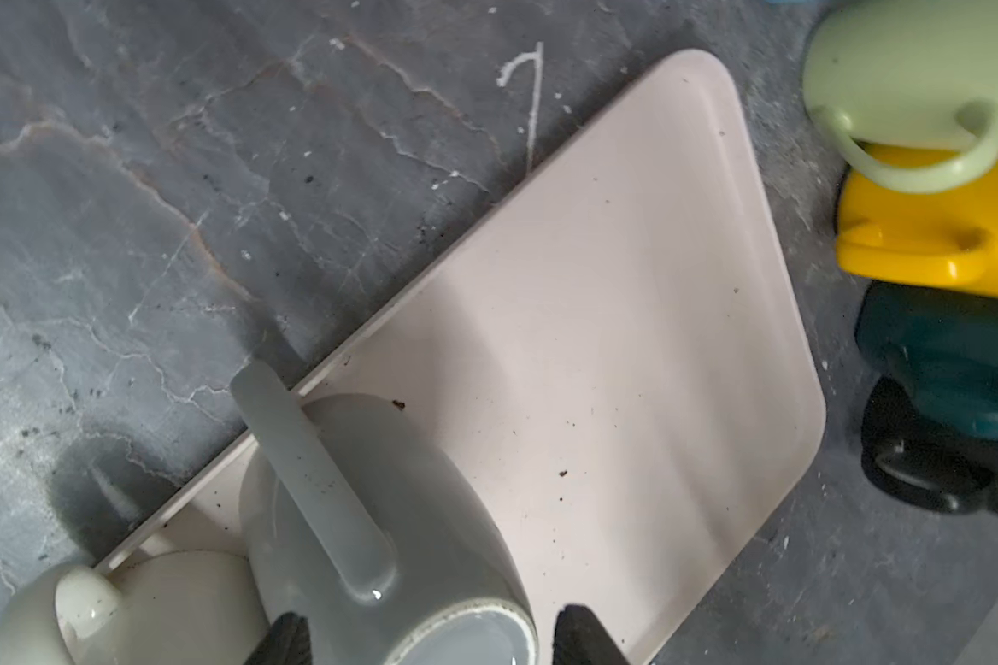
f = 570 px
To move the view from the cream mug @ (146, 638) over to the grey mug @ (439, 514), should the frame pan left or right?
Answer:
Right.
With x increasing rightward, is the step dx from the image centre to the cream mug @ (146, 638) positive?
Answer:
No.
